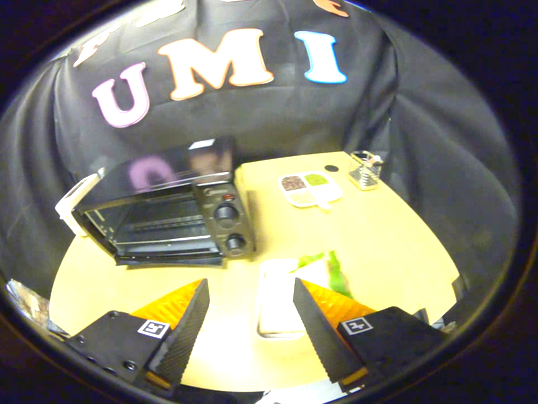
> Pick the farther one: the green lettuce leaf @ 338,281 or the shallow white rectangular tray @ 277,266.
shallow white rectangular tray
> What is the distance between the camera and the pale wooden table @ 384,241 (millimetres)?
358
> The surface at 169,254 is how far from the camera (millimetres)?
318
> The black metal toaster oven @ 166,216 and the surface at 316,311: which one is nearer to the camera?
surface at 316,311
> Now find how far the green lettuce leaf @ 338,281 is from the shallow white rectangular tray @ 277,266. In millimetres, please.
138
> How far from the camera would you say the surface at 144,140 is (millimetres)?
588
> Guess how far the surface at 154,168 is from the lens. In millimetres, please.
287
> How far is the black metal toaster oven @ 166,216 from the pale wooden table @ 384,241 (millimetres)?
527
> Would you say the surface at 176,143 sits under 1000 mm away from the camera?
yes
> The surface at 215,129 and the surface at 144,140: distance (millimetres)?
310
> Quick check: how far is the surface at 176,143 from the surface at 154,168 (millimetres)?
423
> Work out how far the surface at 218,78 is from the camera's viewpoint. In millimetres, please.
477
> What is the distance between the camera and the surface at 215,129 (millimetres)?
621
